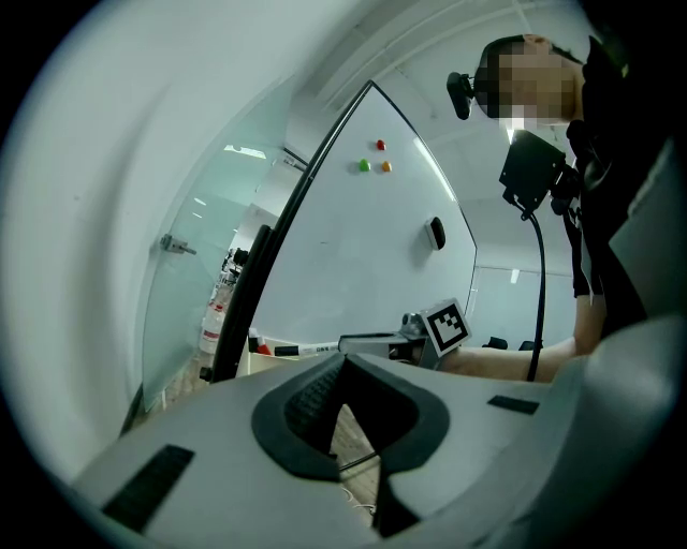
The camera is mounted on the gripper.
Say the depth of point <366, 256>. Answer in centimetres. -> ~35.3 centimetres.
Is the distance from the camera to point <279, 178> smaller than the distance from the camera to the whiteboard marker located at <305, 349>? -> Nope.
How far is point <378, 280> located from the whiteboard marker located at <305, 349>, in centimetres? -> ~22.8 centimetres.
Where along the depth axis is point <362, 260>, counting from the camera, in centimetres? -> ~34.6 centimetres.
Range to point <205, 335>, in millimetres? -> ~1257 millimetres.
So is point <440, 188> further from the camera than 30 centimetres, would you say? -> Yep.
